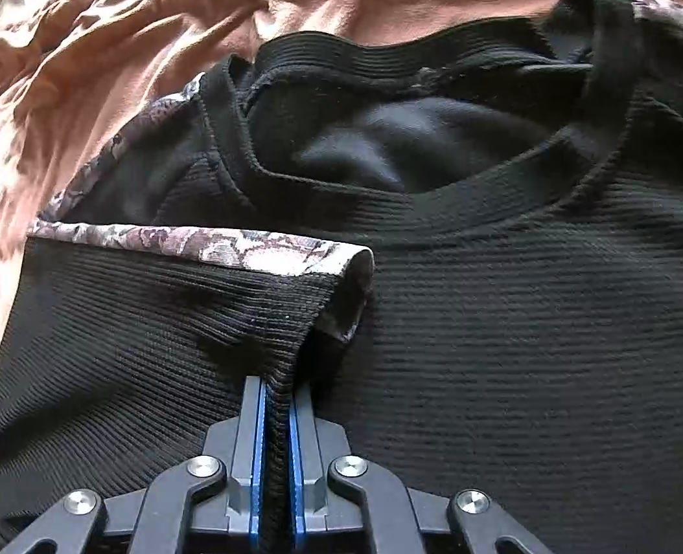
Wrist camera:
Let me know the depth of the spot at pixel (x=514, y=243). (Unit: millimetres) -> 113 millimetres.
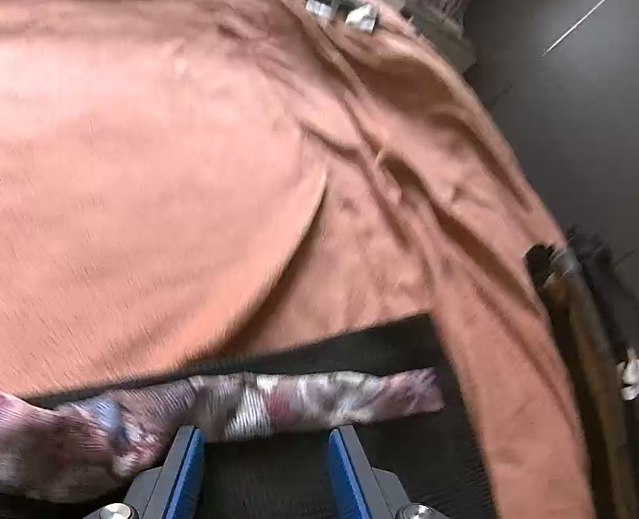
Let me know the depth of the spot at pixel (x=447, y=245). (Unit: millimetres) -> 295 millimetres.
